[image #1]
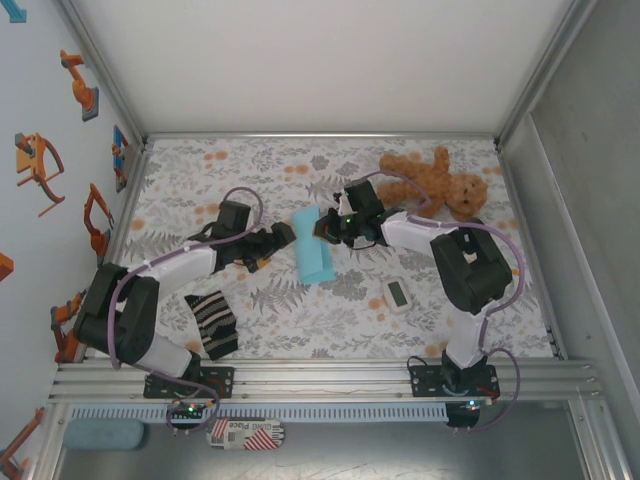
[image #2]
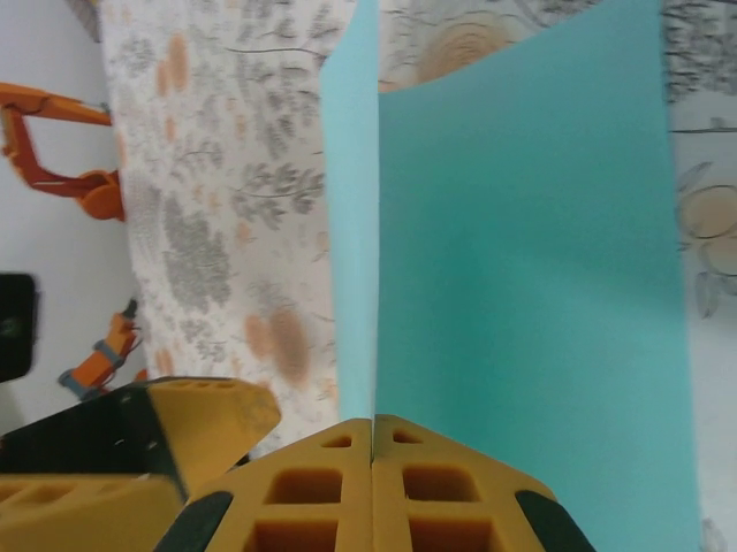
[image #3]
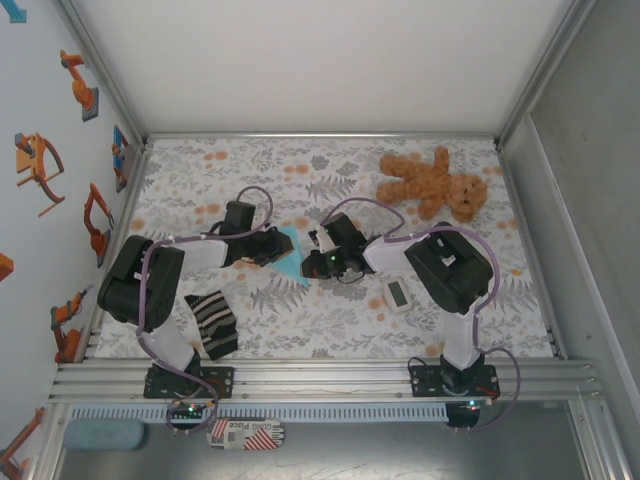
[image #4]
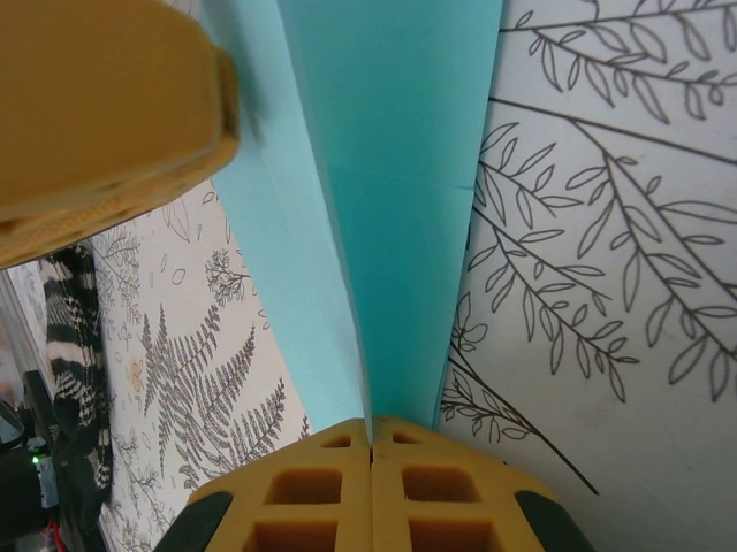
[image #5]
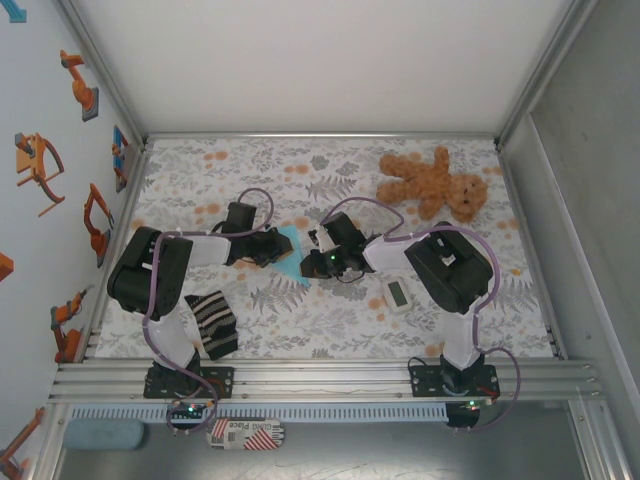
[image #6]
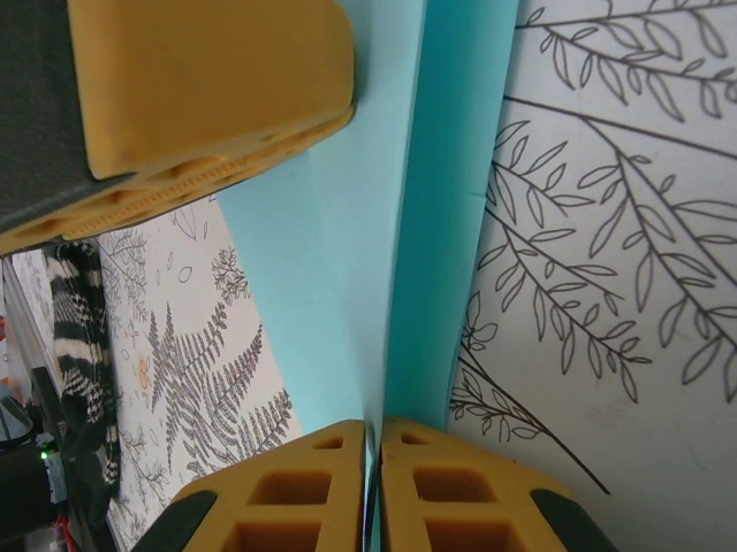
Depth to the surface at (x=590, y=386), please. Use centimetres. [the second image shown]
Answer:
12.5
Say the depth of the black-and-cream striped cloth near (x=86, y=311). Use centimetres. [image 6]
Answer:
23.3
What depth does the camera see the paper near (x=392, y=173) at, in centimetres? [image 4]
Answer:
8.0
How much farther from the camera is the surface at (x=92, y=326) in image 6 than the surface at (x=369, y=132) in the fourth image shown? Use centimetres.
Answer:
15.5
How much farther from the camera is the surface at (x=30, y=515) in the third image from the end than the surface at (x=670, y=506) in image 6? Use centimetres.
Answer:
25.1
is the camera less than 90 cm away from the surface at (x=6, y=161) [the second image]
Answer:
Yes
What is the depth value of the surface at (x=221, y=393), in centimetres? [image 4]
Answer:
14.8
